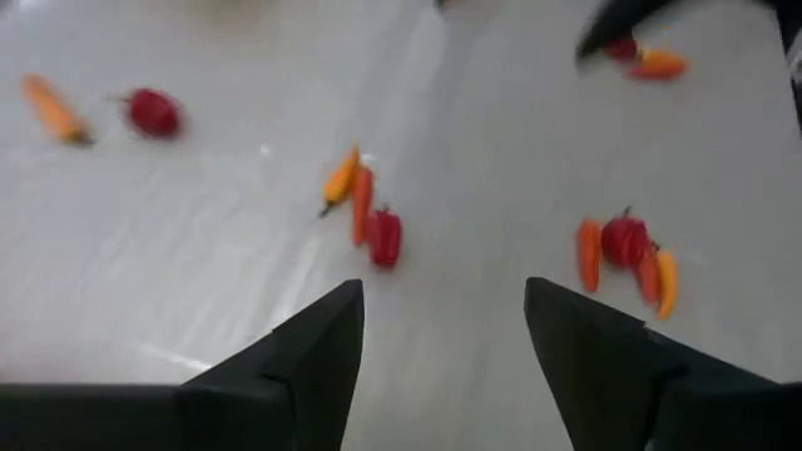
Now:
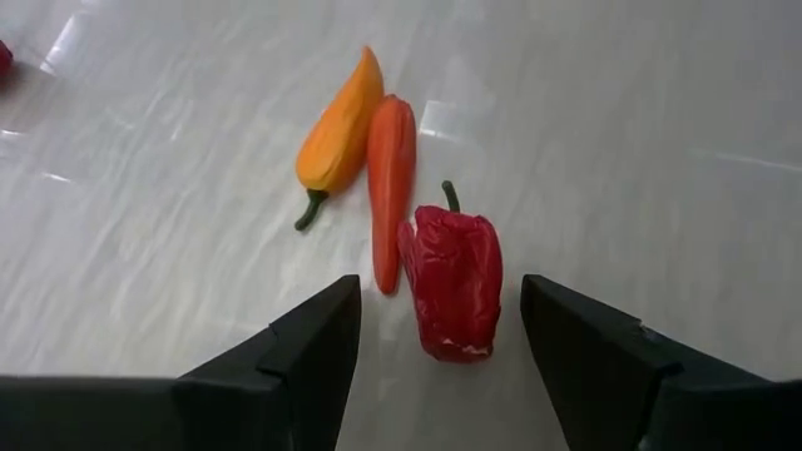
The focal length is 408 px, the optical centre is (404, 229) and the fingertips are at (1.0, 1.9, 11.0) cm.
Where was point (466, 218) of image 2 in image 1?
[390, 215]
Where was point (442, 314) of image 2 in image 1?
[380, 249]
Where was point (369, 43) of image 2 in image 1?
[356, 139]
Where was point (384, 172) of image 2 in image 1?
[359, 198]
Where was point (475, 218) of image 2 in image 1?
[394, 215]
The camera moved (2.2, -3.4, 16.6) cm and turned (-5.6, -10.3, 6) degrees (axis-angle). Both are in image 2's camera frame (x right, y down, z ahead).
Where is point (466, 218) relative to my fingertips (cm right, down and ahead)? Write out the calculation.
In image 1: (390, 215)
Lens distortion: small
Without the rotation = (390, 215) rotated by (5.6, 10.3, -6) degrees = (460, 172)
Parallax in y = 172 - 218 = -46 px
Pixels from centre = 172 - 229 = -57 px
Depth = (focal length × move down - pixels from centre × move ahead) / parallax = (408 × (-3.4) - (-57) × 16.6) / (-46) = (-1387.2 - (-946.2)) / (-46) = -441 / (-46) = 9.6 cm
Right of the camera = (x - centre x) × depth / focal length = (466 - 404) × 9.6 / 408 = 1.5 cm
Down from the camera = (y - centre y) × depth / focal length = (218 - 229) × 9.6 / 408 = -0.3 cm
From the fingertips = (right, down, depth) - fingertips = (1.5, -0.3, 9.6) - (1.0, 1.9, 11.0) = (0.5, -2.2, -1.4) cm
Between the fingers? no
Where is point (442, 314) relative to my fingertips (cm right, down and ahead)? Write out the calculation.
In image 1: (380, 249)
Lens distortion: small
Without the rotation = (380, 249) rotated by (5.6, 10.3, -6) degrees = (454, 208)
Parallax in y = 208 - 314 = -106 px
Pixels from centre = 208 - 229 = -21 px
Depth = (focal length × move down - pixels from centre × move ahead) / parallax = (408 × (-3.4) - (-21) × 16.6) / (-106) = (-1387.2 - (-348.6)) / (-106) = -1038.6 / (-106) = 9.8 cm
Right of the camera = (x - centre x) × depth / focal length = (442 - 404) × 9.8 / 408 = 0.9 cm
Down from the camera = (y - centre y) × depth / focal length = (314 - 229) × 9.8 / 408 = 2.0 cm
From the fingertips = (right, down, depth) - fingertips = (0.9, 2.0, 9.8) - (1.0, 1.9, 11.0) = (-0.1, 0.1, -1.2) cm
Between the fingers? yes
